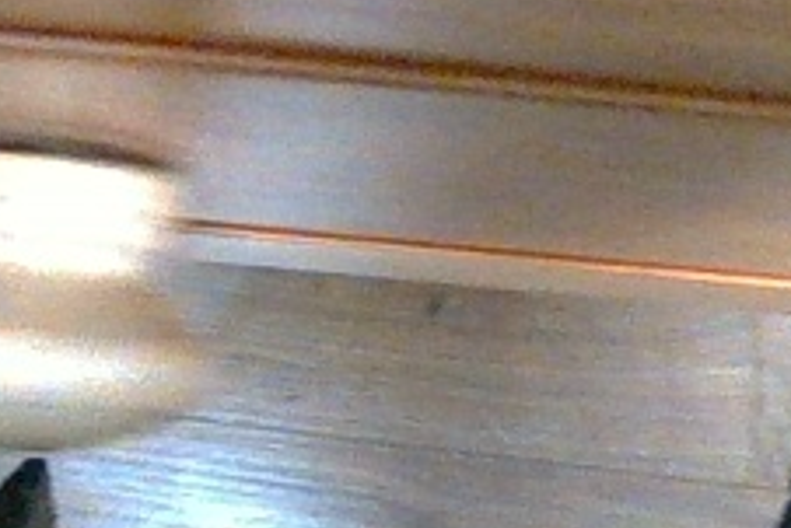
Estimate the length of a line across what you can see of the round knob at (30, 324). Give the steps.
Real span ≈ 2.2 cm
Endpoints: (26, 449), (36, 142)
Apparent span = √((36 − 26)² + (449 − 142)²) = 307 px
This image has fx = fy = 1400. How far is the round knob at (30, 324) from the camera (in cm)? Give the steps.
Depth = focal length × real span / apparent span = 1400 × 2.2 / 307 = 10.0 cm
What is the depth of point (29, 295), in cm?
9.3
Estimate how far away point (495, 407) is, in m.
0.423
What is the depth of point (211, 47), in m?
0.084
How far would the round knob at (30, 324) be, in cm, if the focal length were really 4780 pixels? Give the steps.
Depth = focal length × real span / apparent span = 4780 × 2.2 / 307 = 34.3 cm
